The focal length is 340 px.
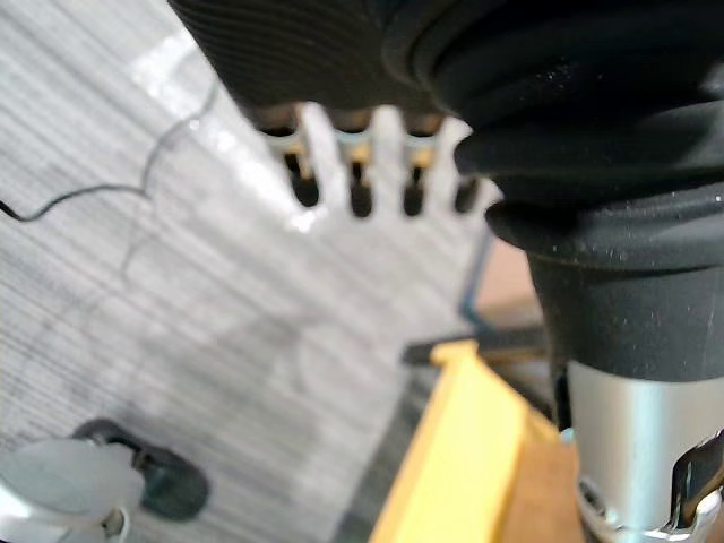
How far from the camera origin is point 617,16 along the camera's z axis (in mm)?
52

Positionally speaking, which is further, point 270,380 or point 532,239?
point 270,380

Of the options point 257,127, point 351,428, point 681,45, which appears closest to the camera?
point 681,45

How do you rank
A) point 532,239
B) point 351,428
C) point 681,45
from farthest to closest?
1. point 351,428
2. point 532,239
3. point 681,45

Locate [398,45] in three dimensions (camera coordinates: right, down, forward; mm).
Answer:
(5, -43, 62)

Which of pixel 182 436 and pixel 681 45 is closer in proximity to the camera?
pixel 681 45

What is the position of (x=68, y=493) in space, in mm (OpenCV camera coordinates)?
(-252, 173, 280)

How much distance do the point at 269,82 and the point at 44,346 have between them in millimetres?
571

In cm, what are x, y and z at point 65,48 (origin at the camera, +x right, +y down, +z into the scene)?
(-48.0, -36.7, 52.2)

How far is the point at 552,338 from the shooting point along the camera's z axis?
0.08m

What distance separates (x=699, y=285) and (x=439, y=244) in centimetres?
80.9

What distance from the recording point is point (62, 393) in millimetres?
455

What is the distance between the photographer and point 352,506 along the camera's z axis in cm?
61.6

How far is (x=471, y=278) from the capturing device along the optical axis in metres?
0.78

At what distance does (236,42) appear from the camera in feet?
0.24

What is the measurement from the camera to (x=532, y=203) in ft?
0.22

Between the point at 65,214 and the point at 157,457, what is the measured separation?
0.37 m

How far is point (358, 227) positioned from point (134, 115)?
0.43 meters

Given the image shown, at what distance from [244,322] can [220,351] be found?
5.9 centimetres

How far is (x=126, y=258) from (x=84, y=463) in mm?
292

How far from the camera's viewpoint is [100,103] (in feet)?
1.77

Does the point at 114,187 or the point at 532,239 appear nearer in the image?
the point at 532,239

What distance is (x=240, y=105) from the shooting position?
9.9 cm
